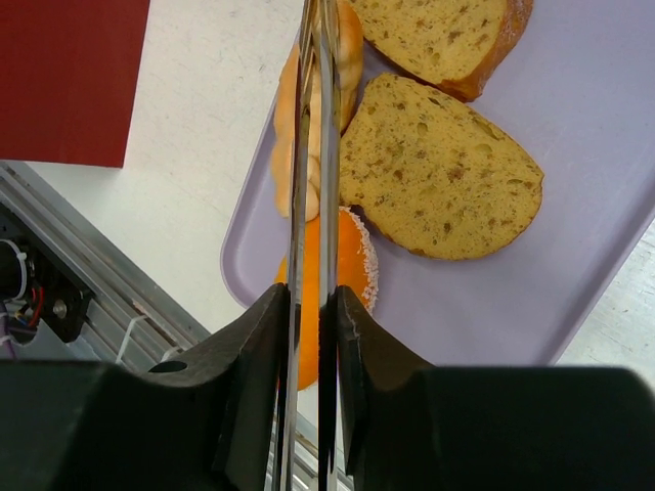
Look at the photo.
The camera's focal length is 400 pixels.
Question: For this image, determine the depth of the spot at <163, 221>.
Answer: 344 mm

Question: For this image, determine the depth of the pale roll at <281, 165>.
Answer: 232 mm

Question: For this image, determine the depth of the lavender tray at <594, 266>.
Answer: 204 mm

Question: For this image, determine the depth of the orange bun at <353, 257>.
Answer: 216 mm

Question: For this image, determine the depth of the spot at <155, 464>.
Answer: 48 mm

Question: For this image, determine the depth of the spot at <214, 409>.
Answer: 61 mm

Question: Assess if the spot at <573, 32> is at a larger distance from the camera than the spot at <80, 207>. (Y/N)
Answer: N

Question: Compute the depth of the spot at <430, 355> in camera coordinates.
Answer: 248 mm

